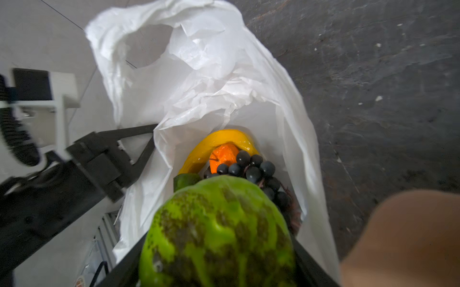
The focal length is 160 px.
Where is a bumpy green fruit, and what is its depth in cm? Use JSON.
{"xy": [218, 240], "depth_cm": 5.9}
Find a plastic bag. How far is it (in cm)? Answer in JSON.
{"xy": [216, 83], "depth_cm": 17.6}
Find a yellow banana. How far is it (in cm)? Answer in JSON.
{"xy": [222, 136], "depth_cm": 26.5}
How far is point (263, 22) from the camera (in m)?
0.338
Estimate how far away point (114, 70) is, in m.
0.142
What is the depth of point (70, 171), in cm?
16.5
